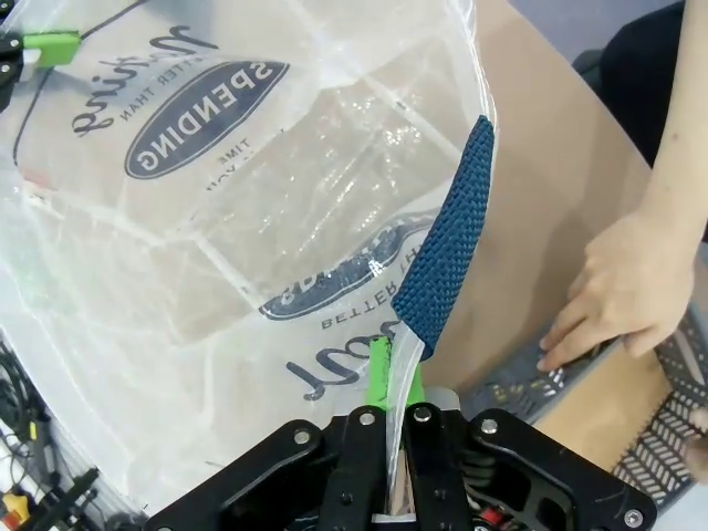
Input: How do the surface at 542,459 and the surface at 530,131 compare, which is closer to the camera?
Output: surface at 542,459
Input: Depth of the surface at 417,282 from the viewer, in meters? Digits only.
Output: 0.122
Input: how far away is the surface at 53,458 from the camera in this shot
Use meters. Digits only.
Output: 0.630
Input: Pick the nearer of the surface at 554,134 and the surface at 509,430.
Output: surface at 509,430
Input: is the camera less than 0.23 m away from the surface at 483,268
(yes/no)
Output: no
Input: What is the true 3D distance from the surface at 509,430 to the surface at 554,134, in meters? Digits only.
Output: 0.361
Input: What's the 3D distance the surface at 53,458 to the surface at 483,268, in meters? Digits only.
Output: 0.926
